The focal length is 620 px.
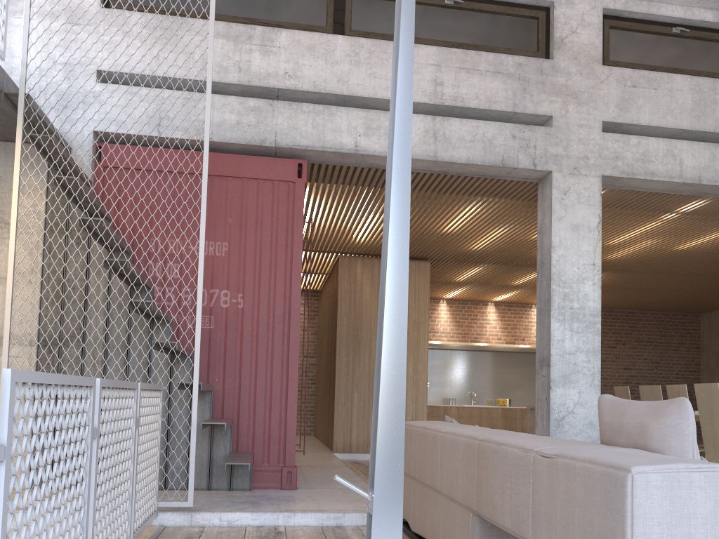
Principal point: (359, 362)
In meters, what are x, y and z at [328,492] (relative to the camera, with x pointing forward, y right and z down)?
(5.53, -0.28, 1.17)

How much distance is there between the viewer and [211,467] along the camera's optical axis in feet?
17.9

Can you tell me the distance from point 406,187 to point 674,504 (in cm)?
120

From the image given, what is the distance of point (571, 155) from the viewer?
6.13 m

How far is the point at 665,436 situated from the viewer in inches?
82.7

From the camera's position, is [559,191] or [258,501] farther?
[559,191]

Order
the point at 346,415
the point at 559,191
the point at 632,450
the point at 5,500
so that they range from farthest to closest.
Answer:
the point at 346,415 > the point at 559,191 > the point at 632,450 > the point at 5,500

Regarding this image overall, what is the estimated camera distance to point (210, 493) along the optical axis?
530 centimetres

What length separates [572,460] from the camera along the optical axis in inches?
80.2

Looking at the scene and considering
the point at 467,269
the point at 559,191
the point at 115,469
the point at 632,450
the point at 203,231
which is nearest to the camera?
the point at 632,450

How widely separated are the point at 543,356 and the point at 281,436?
8.84ft

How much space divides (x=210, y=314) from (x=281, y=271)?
764 millimetres

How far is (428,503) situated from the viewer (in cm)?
380

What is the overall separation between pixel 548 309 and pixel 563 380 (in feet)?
2.33

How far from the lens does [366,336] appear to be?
9.69m

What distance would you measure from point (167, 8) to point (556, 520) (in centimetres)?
581

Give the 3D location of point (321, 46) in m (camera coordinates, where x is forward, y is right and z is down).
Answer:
(5.81, -0.36, -2.98)

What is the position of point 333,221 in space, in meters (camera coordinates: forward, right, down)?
(8.06, -0.34, -1.84)

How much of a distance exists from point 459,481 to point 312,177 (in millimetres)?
4315

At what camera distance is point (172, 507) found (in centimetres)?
459

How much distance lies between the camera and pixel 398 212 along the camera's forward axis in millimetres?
1869

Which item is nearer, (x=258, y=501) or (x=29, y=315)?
(x=258, y=501)

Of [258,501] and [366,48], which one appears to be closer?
[258,501]
